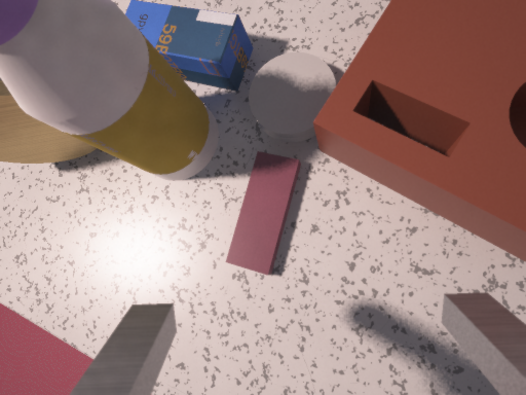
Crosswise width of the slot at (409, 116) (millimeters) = 17
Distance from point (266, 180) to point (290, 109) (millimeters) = 41
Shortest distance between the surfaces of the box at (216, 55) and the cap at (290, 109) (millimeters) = 12
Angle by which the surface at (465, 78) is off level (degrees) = 0
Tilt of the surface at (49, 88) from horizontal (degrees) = 62
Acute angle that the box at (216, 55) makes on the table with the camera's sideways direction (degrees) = 19
